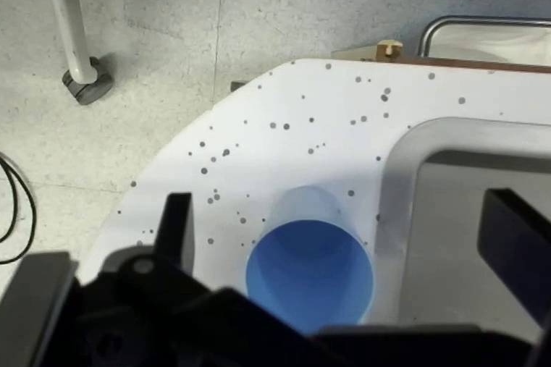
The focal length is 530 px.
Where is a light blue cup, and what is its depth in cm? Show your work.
Position in the image: (309, 268)
Endpoints: (263, 236), (372, 291)
Size in the image = √((372 - 263)² + (291 - 236)²) = 122 px
Actual size ≈ 4.3 cm
Depth = focal length × actual size / size in the image = 530 × 4.3 / 122 = 18.7 cm
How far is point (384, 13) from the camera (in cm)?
79.6
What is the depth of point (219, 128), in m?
0.265
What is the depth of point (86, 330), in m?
0.097
